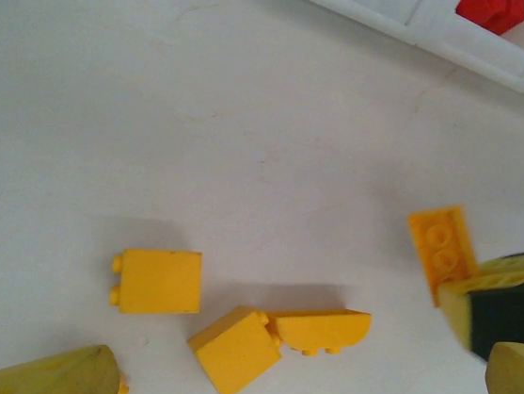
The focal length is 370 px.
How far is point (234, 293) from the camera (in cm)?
23.0
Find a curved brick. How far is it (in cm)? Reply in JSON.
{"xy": [324, 329], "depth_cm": 21.7}
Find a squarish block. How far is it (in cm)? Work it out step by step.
Position in the image: (158, 280)
Edge pixels: (119, 281), (200, 281)
Size in pixels = 200 - 119 = 81 px
True size: about 3.8 cm
Distance from the camera = focal length * true size / size in pixels = 370 * 3.8 / 81 = 17.4 cm
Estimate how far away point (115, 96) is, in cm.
21.4
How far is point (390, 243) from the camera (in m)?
0.281
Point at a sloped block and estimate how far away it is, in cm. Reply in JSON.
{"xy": [235, 351], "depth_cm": 19.5}
